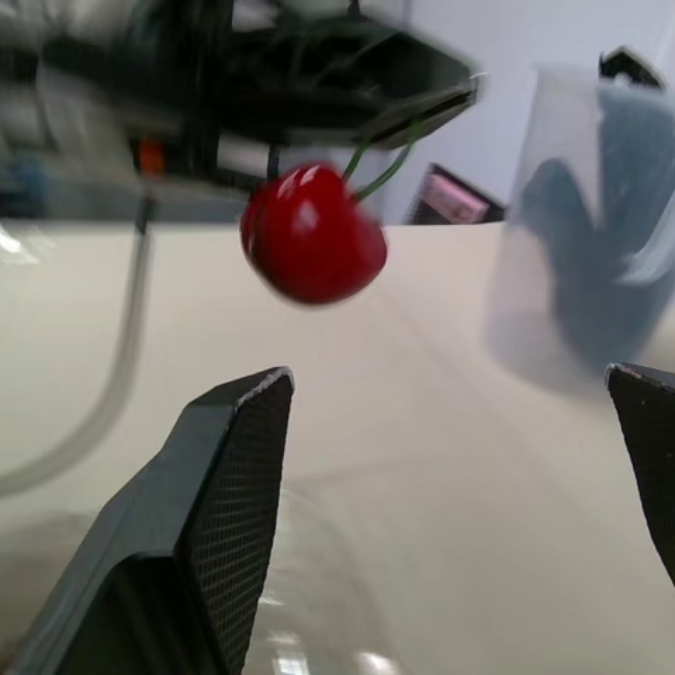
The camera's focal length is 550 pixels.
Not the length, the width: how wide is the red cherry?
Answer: Just about 29 mm.
